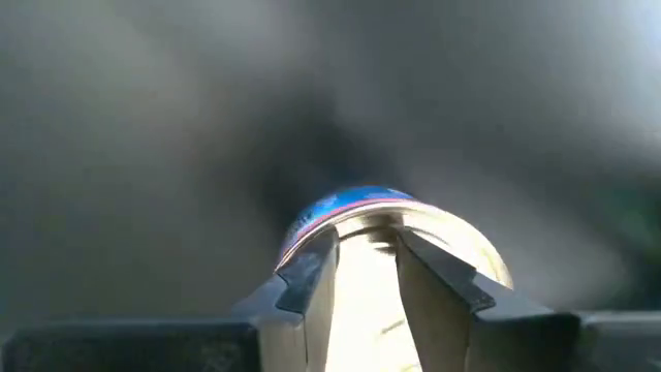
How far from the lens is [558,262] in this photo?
16.6 cm

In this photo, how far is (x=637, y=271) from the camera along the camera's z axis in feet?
0.572

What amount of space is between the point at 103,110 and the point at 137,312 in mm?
87

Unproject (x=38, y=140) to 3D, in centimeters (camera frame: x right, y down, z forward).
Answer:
(-11.0, -1.7, 12.3)

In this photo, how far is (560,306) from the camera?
173mm

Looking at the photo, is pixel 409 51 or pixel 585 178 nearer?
pixel 409 51

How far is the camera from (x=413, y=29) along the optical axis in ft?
0.423

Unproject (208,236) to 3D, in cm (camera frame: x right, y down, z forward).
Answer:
(-5.4, 2.1, 14.0)

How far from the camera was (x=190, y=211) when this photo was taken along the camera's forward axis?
13.7 centimetres

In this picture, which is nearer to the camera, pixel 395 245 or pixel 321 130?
pixel 395 245

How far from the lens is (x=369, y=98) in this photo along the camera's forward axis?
0.134 meters

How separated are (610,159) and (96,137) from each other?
220 millimetres

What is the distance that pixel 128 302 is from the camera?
5.66 inches

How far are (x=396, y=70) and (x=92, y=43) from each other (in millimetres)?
111

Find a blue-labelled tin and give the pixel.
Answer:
[368,271]

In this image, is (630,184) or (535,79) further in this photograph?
(630,184)

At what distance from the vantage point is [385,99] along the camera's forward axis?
13.5 cm

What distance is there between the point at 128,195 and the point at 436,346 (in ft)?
0.406
